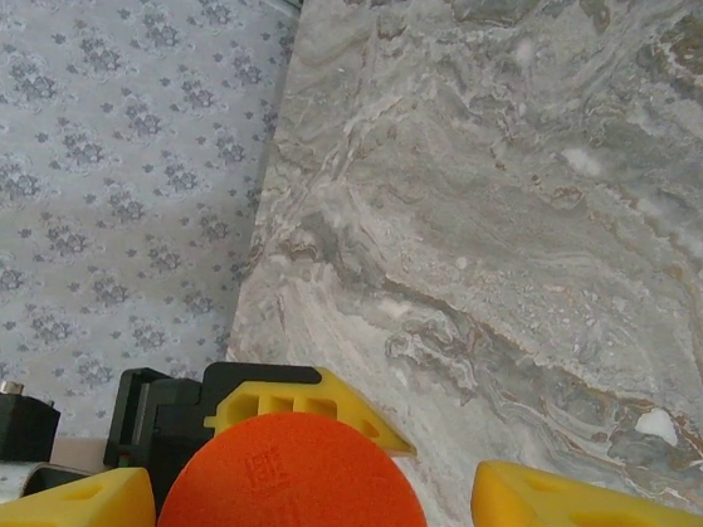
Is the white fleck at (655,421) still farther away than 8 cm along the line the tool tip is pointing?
Yes.
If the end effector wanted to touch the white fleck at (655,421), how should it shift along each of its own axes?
Right 20.6 cm; down 11.5 cm; forward 16.0 cm.
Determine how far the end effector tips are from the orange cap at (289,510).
0.7 cm.
